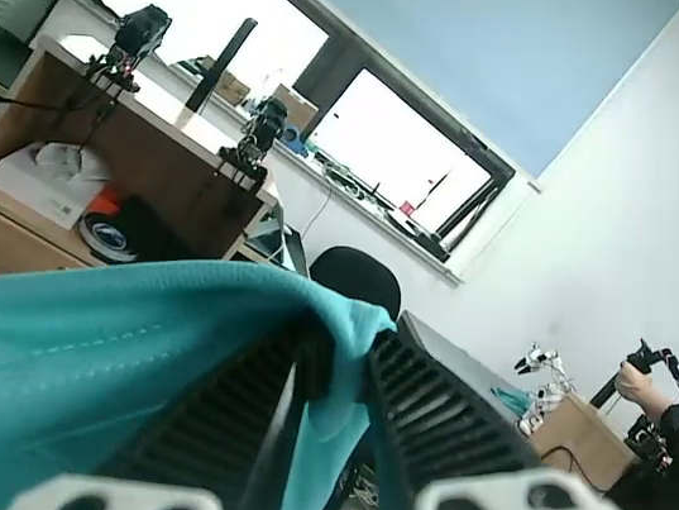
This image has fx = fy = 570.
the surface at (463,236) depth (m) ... 2.621
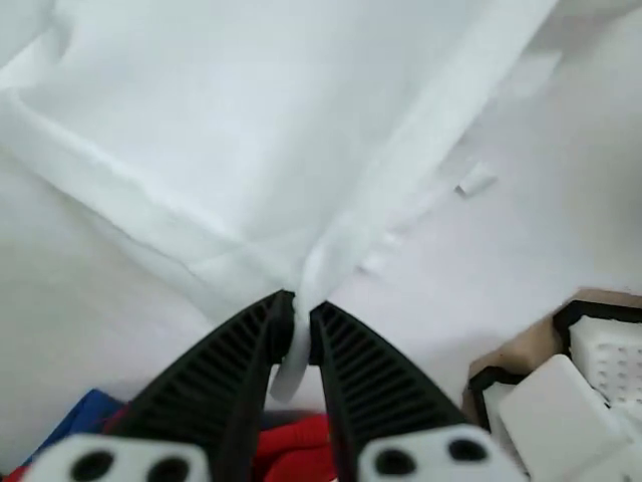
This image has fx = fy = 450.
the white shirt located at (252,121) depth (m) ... 0.171
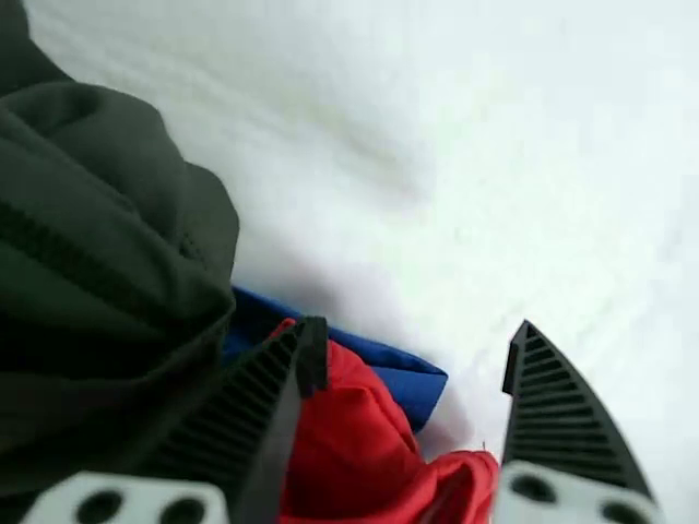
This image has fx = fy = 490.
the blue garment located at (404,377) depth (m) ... 0.153
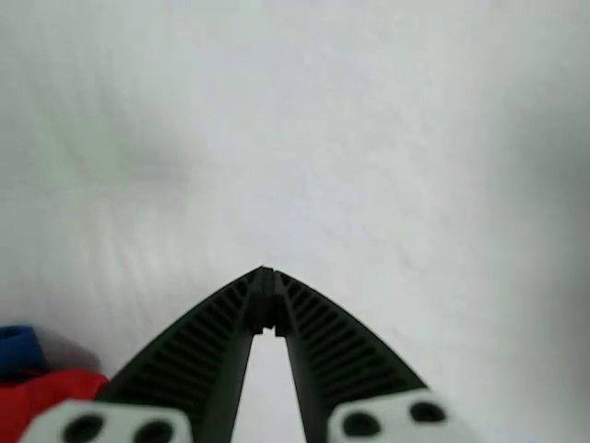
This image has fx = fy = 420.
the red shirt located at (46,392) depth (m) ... 0.176
